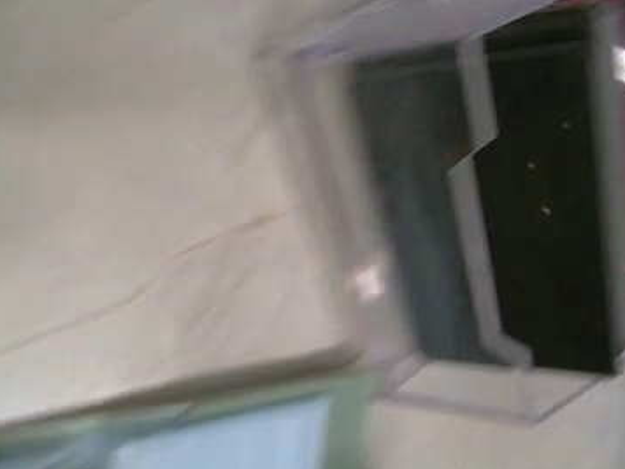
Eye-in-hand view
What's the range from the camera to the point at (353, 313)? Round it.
around 19 cm
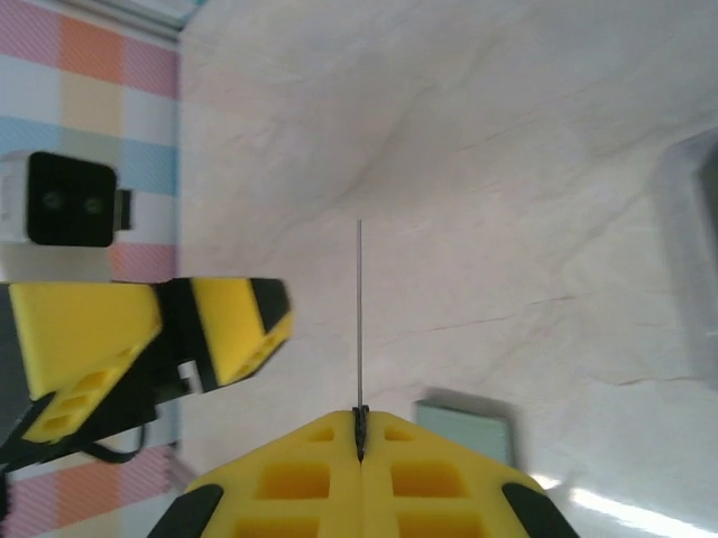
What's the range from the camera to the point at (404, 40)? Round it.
around 35 cm
